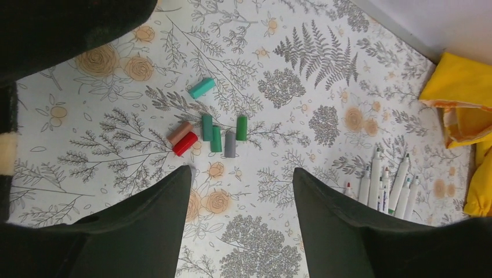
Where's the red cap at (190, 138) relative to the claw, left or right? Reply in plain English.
From the hand's current position, the red cap at (190, 138) is to the left.
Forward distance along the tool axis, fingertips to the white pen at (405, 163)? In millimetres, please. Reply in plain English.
The approach depth from the fingertips to the white pen at (405, 163) is about 169 mm.
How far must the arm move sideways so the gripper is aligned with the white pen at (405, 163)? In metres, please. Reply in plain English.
The side-to-side move that centers the gripper on the white pen at (405, 163) is 0.28 m to the right.
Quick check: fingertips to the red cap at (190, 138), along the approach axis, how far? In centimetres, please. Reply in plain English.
Along the tool axis, the red cap at (190, 138) sits beyond the tool tip by 10 cm.
